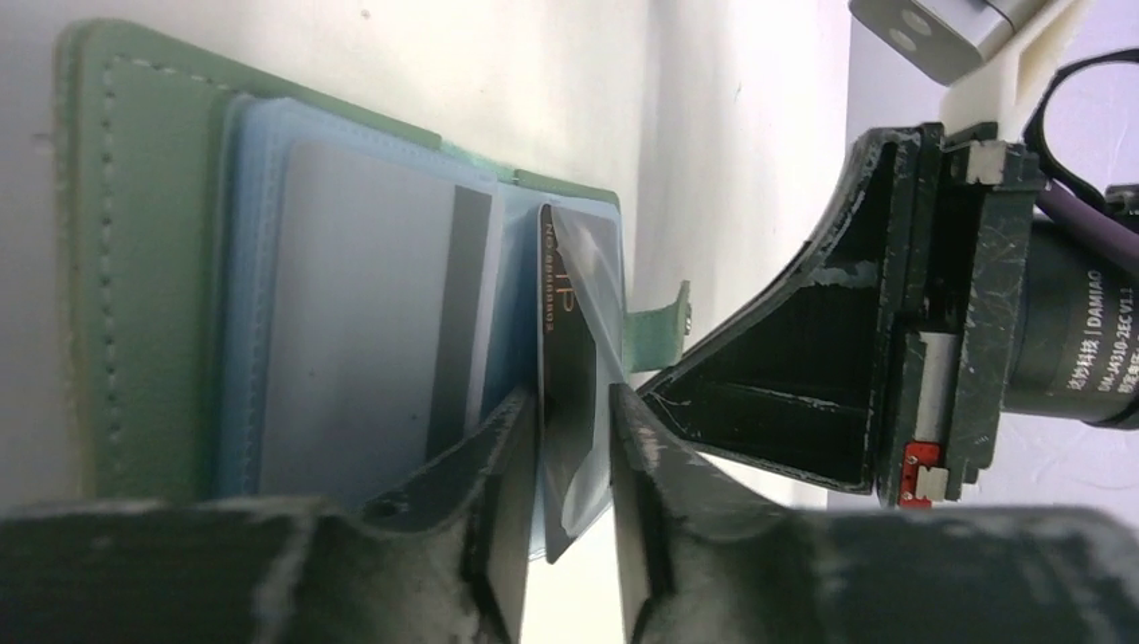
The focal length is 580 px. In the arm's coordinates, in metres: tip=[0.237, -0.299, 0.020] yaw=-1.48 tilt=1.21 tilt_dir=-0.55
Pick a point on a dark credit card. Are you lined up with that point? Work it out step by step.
Dark credit card: at (564, 336)
Going straight down, the gripper lands at: (571, 396)
Offset right in the image: about -0.005 m
Offset up in the image: about 0.015 m
Image right, in the arm's axes = (cos(yaw), sin(yaw)) = (cos(-1.48), sin(-1.48)) = (0.091, -0.996)
Image up, in the arm's axes = (-sin(yaw), cos(yaw)) = (0.996, 0.091)
Move = offset right * image right + offset up * image up = -0.005 * (0.091, -0.996) + 0.015 * (0.996, 0.091) = (0.014, 0.006) m
Goal = tip + move = (0.237, -0.299) + (0.014, 0.006) = (0.251, -0.293) m
Length of the move = sqrt(0.014^2 + 0.006^2) = 0.015 m
Lined up (within 0.02 m)? 0.015 < 0.02, so yes
